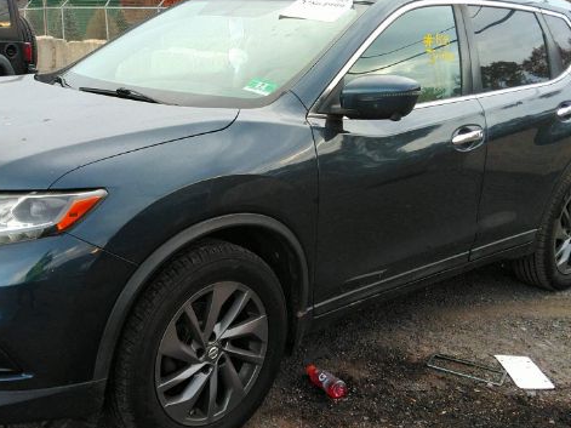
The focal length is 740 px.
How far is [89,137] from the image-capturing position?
2.51 meters

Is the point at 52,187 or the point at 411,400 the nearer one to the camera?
the point at 52,187

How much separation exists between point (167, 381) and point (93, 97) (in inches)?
50.3

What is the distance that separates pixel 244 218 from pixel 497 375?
5.63ft

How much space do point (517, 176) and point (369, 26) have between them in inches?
51.9

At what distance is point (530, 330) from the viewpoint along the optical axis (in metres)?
4.28

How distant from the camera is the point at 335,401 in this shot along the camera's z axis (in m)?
3.29

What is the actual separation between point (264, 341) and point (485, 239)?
63.4 inches

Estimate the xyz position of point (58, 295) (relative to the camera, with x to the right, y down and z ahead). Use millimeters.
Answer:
(-701, 252, 2219)

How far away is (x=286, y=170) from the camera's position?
9.29ft

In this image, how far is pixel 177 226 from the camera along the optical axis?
2479 millimetres

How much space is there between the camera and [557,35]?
178 inches

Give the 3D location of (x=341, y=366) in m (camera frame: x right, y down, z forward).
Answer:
(0.27, 0.74, 3.63)

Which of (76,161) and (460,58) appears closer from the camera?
(76,161)

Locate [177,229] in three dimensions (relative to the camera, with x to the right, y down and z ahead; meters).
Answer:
(-0.37, 0.05, 2.49)

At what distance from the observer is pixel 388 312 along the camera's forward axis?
4.35 meters

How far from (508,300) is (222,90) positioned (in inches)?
99.6

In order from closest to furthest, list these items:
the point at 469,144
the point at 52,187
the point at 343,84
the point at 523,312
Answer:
the point at 52,187 < the point at 343,84 < the point at 469,144 < the point at 523,312

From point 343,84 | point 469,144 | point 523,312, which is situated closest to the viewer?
point 343,84

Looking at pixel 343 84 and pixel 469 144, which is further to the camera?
pixel 469 144

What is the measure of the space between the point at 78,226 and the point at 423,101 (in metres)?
1.88

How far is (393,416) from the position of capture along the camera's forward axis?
3214 millimetres

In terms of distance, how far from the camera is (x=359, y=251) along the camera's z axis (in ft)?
10.6
